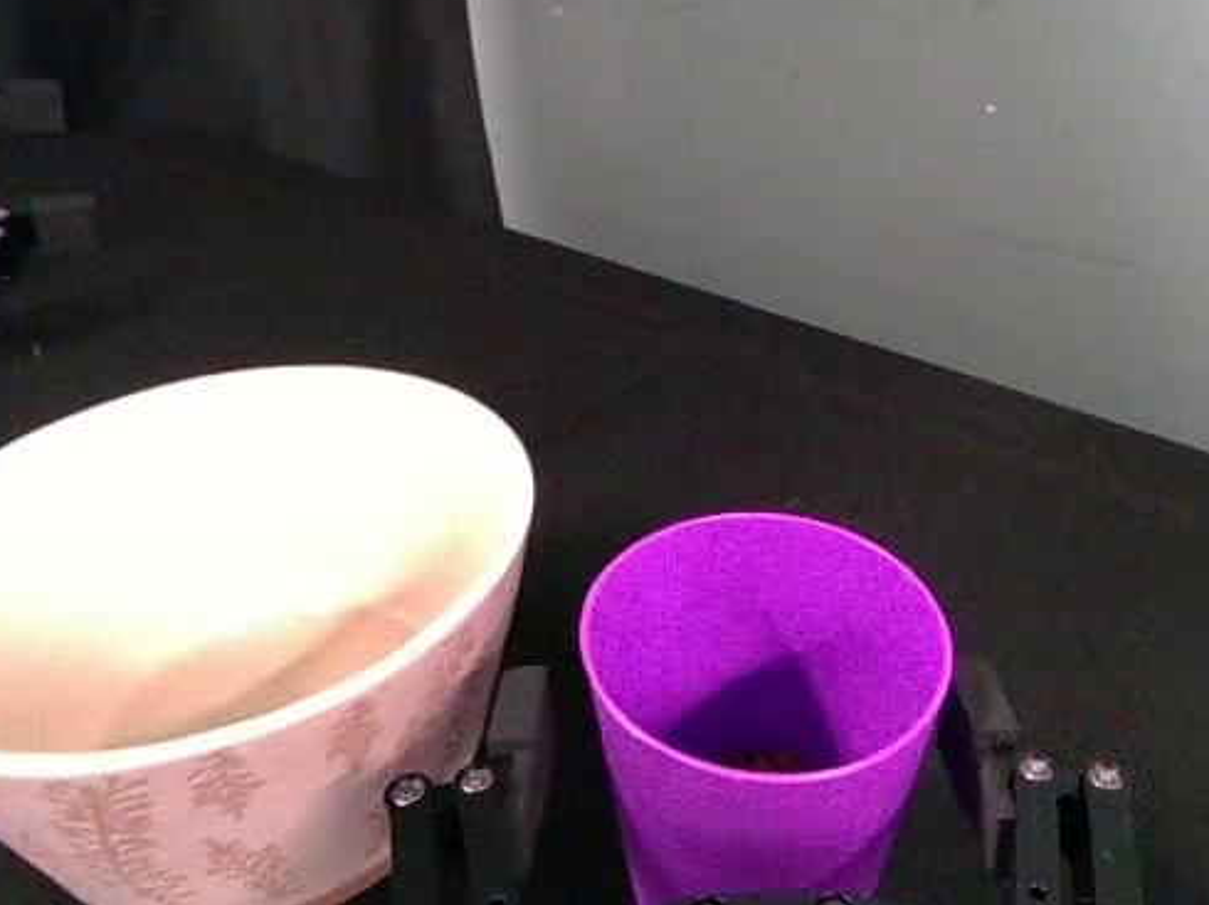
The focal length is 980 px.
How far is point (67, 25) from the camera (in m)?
0.754
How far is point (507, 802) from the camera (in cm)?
13.3
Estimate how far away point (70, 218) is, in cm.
32.2
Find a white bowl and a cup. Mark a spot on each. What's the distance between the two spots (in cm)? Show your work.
White bowl: pixel (206, 607), depth ≈ 26.0 cm
Cup: pixel (766, 657), depth ≈ 16.8 cm
Gap in the image plane ≈ 14.4 cm
Depth gap = 26.0 - 16.8 = 9.2 cm
Total distance = √(gap in the image plane² + depth gap²) = √(14.4² + 9.2²) = 17.1 cm
